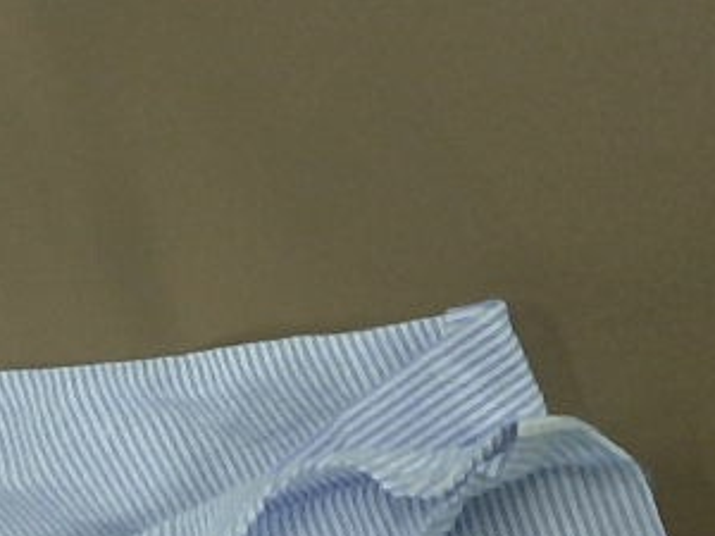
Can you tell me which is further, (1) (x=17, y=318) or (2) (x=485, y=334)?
(1) (x=17, y=318)

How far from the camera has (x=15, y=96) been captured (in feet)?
0.866

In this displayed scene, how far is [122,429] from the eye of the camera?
257mm

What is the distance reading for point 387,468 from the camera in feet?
0.756

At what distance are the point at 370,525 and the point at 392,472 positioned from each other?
0.51 inches

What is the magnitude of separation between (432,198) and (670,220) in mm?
50

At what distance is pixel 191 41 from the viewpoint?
25.0 cm

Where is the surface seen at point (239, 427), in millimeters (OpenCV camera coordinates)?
(-27, 36, 250)

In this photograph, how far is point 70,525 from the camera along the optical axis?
263 millimetres

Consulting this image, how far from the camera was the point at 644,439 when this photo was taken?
22.8 cm

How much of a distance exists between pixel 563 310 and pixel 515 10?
0.208 ft

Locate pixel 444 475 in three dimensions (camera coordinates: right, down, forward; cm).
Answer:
(1.8, 4.3, 22.6)

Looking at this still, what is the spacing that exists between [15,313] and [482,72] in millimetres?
126

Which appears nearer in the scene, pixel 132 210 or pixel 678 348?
pixel 678 348

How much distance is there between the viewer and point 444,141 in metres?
0.234

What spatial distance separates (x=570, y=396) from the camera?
9.09 inches

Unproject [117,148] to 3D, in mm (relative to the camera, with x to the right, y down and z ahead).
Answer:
(-56, -28, 257)

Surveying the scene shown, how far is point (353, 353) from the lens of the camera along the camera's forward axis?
0.781ft

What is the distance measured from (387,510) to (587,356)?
53 mm

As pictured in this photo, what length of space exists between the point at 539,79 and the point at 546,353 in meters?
0.057

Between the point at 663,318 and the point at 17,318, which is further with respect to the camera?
the point at 17,318
